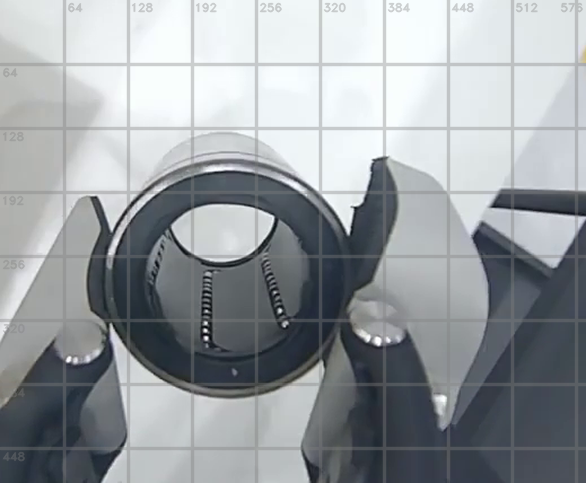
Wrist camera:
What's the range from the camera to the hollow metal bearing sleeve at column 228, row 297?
12.9cm
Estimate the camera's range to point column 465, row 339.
9.8cm
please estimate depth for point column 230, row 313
12.2cm
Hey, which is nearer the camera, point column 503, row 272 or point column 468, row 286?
Point column 468, row 286
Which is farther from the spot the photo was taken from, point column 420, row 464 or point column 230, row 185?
Point column 230, row 185
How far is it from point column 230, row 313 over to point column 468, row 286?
5.1cm
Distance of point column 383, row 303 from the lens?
9.4cm
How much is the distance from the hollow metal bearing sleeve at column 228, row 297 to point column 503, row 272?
82.0cm
